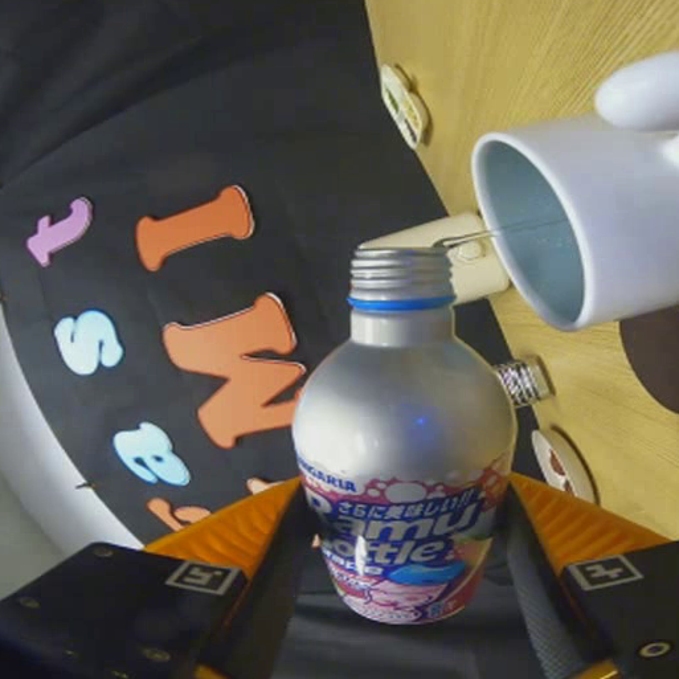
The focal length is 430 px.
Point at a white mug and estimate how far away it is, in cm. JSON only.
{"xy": [653, 200], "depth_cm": 6.6}
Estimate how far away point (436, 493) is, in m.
0.100
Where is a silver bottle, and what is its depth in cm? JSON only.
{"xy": [407, 412], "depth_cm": 10.0}
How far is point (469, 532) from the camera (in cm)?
11.1
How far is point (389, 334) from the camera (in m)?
0.108
